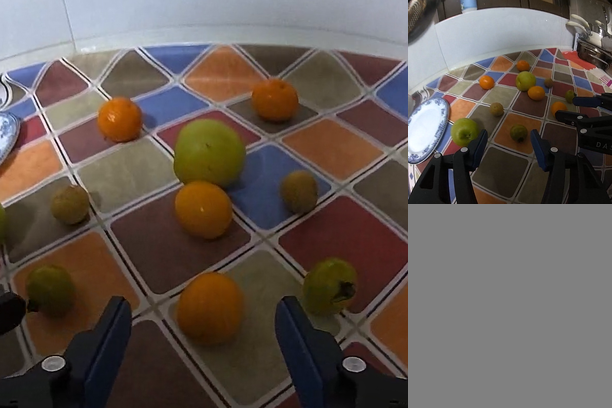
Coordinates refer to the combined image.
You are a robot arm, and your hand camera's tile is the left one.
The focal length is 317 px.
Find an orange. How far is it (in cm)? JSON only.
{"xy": [209, 306], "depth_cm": 14.1}
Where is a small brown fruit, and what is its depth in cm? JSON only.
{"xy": [69, 204], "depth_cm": 20.1}
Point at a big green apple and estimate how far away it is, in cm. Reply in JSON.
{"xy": [209, 152], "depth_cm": 19.3}
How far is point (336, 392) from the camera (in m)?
0.068
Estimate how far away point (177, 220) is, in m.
0.208
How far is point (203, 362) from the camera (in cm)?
14.6
